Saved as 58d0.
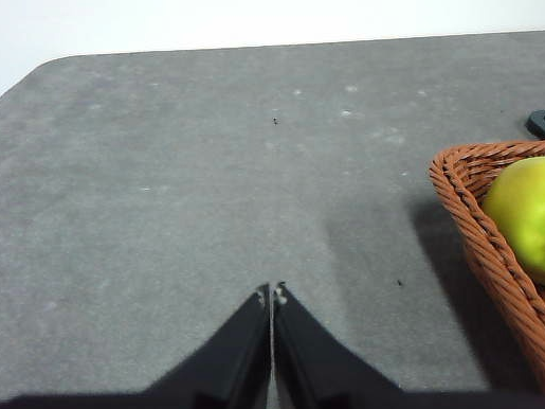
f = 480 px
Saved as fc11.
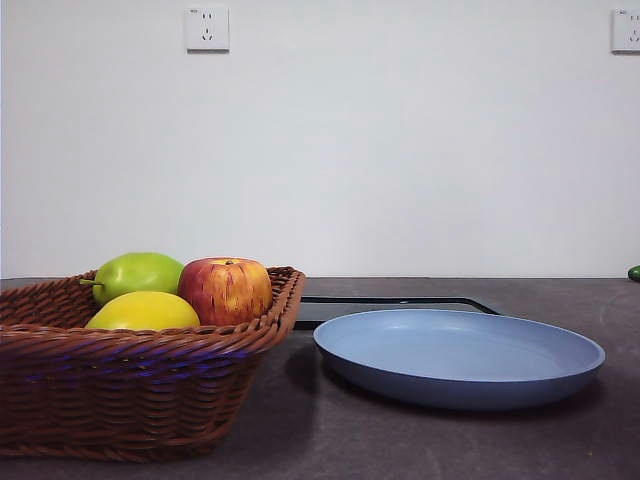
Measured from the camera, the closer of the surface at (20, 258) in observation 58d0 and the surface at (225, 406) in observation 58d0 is the surface at (225, 406) in observation 58d0.
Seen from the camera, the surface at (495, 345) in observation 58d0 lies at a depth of 25.9 centimetres.
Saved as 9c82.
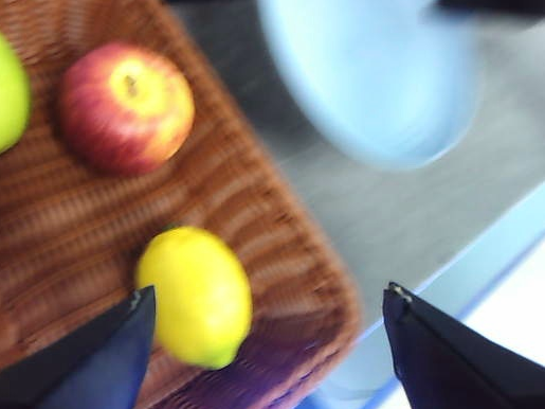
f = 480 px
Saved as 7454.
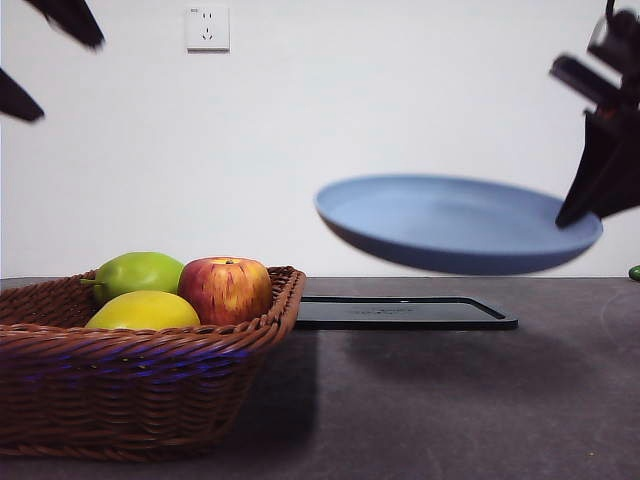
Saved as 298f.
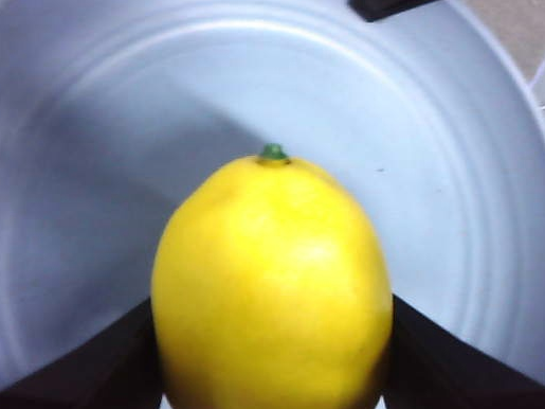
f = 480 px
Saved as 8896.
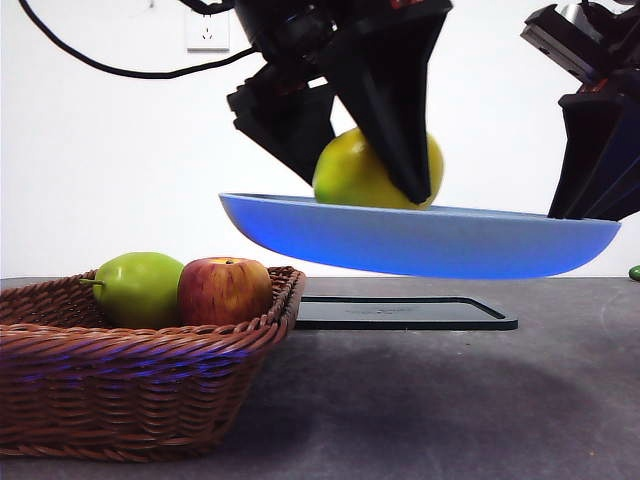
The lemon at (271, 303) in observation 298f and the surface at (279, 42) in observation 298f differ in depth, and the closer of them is the lemon at (271, 303) in observation 298f.
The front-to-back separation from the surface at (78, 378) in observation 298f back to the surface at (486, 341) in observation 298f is 10.8 centimetres.
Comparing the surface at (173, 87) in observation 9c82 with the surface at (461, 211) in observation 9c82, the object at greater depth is the surface at (461, 211) in observation 9c82.
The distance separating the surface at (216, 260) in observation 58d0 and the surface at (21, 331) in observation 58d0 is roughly 12.2 centimetres.
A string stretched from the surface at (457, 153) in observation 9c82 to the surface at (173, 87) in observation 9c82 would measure 32.0 centimetres.
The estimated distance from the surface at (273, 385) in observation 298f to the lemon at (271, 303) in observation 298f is 1.6 centimetres.
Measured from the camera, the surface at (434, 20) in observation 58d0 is 73.4 centimetres away.
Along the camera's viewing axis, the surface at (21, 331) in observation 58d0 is 28.1 centimetres out.
